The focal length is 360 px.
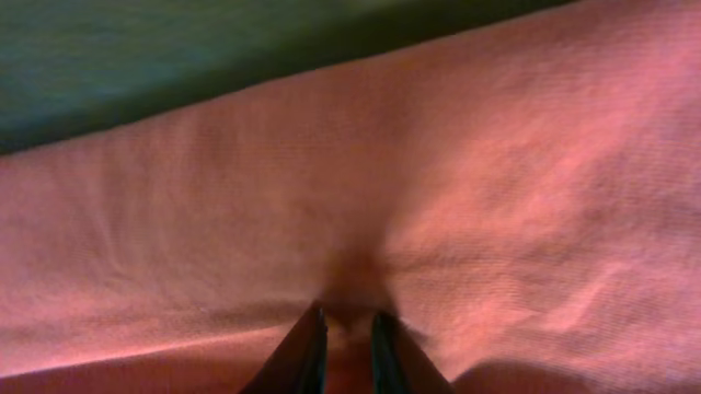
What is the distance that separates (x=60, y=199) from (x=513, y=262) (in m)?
0.115

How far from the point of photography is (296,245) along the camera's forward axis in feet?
0.290

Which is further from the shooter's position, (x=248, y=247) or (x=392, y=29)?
(x=248, y=247)

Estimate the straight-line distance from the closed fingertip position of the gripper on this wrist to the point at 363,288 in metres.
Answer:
0.013

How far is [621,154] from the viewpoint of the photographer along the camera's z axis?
0.070 metres

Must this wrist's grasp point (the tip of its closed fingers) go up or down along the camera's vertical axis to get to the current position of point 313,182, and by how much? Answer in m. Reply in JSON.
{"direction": "up", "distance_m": 0.038}

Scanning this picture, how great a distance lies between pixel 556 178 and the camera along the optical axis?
0.073 metres

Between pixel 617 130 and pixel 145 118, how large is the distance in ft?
0.324

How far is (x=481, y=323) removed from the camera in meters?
0.089

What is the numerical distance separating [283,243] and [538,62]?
0.220 feet

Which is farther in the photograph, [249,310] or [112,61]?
[249,310]

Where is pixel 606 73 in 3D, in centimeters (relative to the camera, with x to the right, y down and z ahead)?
(4.7, -2.2, 6.3)

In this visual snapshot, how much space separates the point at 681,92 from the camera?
0.064 meters

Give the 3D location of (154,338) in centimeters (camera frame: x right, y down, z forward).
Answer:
(-5.9, 4.4, 10.9)

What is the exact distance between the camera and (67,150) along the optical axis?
86mm

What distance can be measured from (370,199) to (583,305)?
0.186 feet

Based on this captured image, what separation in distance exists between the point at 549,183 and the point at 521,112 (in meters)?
0.017

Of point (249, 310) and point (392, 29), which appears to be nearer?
point (392, 29)

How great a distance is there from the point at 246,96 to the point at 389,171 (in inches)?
1.34

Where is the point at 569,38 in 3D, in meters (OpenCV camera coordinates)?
(0.039, -0.028, 0.062)

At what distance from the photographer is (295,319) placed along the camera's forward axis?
0.321 feet

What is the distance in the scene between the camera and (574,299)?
0.273 ft

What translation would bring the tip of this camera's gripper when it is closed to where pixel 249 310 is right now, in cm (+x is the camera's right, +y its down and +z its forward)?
(-2.7, -0.3, 0.4)

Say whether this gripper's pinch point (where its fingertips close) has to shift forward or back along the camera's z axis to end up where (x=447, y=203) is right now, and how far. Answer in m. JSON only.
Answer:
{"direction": "back", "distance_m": 0.017}

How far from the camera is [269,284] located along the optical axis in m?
0.094
